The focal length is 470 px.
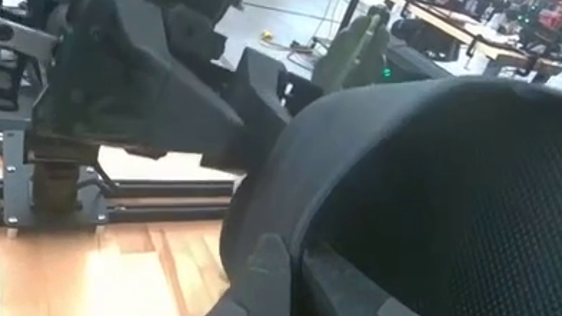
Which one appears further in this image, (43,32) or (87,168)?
(87,168)

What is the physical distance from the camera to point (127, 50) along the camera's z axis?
17.9 centimetres

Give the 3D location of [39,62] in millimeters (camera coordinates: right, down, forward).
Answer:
(-100, -40, 187)

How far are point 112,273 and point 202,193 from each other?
0.722 feet

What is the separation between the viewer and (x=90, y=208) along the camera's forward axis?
1.995ft

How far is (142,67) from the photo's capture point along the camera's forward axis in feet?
0.597

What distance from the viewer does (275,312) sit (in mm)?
67

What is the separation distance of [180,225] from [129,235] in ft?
0.273

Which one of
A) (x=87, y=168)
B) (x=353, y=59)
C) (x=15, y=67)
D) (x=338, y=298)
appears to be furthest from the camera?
(x=87, y=168)

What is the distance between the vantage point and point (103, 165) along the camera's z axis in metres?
0.708

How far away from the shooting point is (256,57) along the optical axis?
0.239 meters

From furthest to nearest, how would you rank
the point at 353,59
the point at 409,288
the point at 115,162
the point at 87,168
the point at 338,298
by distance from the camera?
1. the point at 115,162
2. the point at 87,168
3. the point at 353,59
4. the point at 409,288
5. the point at 338,298

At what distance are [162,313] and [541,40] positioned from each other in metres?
4.270

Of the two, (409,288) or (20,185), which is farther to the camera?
(20,185)

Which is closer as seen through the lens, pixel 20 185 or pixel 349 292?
pixel 349 292

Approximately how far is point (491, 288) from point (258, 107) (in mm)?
118

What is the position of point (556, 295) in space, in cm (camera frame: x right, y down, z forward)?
(8.7, 4.4, 15.2)

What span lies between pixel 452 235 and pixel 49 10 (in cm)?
17.9

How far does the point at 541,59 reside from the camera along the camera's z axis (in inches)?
153.07

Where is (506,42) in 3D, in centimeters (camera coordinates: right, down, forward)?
(177.0, -90.4, 389.2)

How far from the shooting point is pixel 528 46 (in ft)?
13.046

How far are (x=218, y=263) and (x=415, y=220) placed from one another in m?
0.513

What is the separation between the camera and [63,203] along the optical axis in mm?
575
